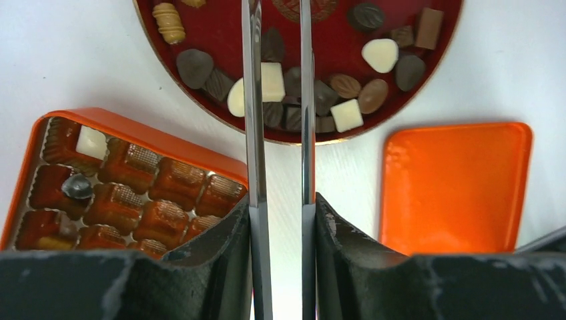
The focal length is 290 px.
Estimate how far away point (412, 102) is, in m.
0.315
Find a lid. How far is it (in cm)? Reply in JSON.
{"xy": [454, 166], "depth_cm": 33.8}
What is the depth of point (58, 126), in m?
0.237
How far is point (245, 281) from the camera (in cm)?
9.4
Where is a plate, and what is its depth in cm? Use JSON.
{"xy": [211, 21], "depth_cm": 26.6}
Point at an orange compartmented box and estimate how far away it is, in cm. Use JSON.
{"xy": [123, 188], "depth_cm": 27.7}
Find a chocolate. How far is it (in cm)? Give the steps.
Pixel: (195, 63)
Opposite edges: (176, 59), (209, 76)
Span in the image = sqrt((209 - 176)**2 + (76 - 59)**2) = 37 px
Real span ~ 3.1 cm
Depth = focal length * real span / span in the image = 290 * 3.1 / 37 = 24.3 cm
